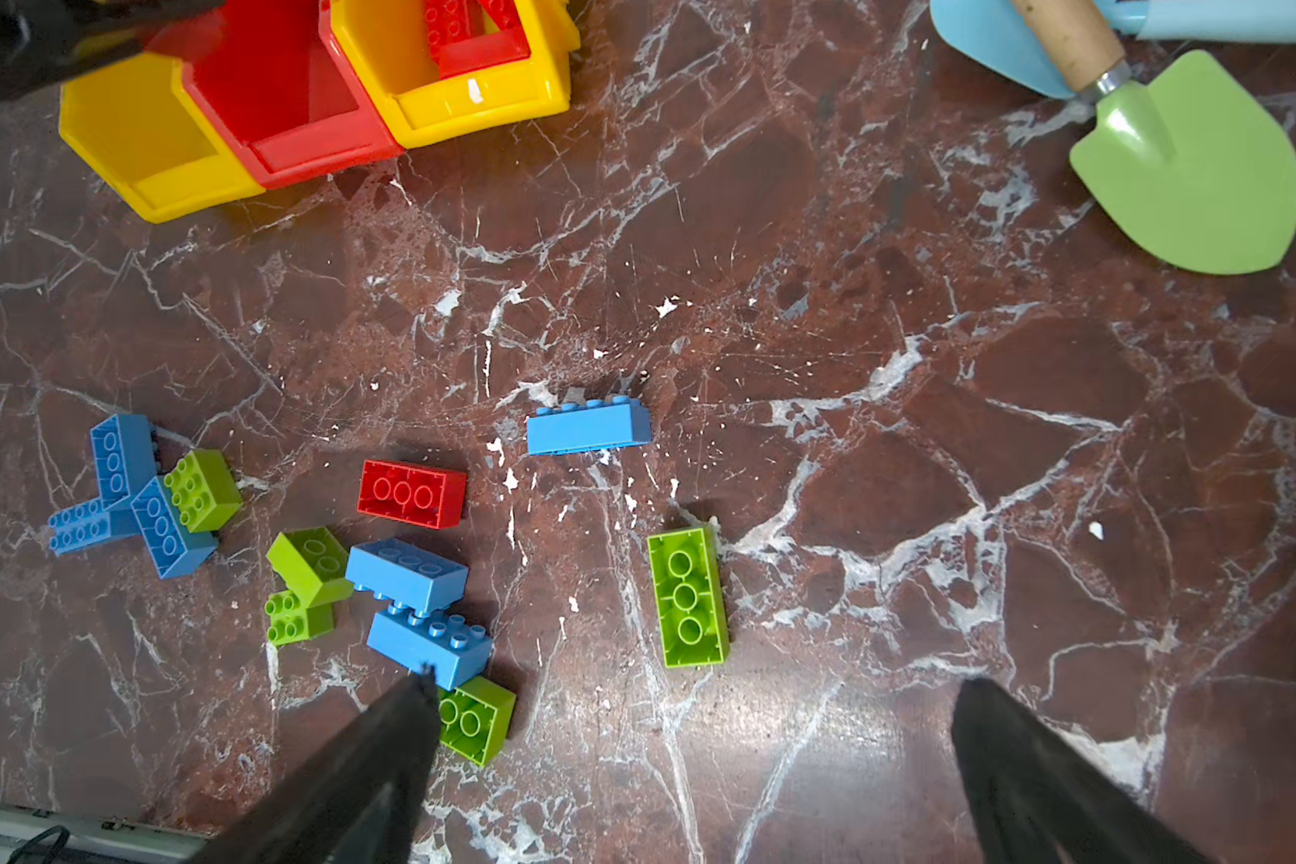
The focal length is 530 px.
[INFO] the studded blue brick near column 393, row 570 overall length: 7 centimeters.
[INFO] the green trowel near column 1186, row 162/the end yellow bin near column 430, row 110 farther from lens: The end yellow bin.
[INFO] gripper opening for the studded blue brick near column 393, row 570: 4 centimeters.
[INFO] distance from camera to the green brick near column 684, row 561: 29 centimeters.
